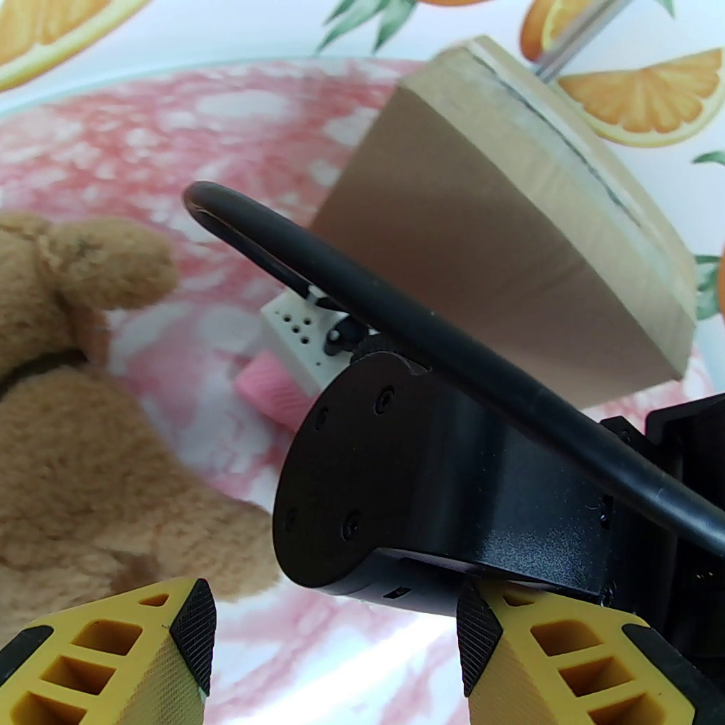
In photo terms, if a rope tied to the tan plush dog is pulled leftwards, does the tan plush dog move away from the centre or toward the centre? away from the centre
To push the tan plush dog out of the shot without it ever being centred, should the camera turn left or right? right
